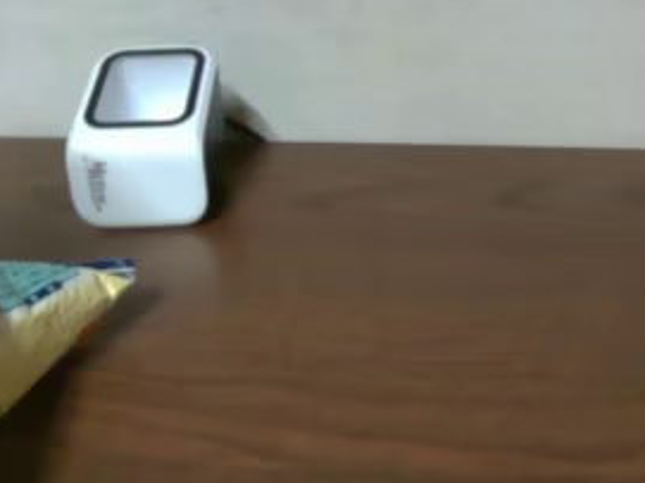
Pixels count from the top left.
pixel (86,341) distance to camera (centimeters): 41.4
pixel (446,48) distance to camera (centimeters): 55.8
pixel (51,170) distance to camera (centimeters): 60.5
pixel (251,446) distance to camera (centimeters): 33.6
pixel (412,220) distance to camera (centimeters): 49.8
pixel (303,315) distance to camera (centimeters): 41.8
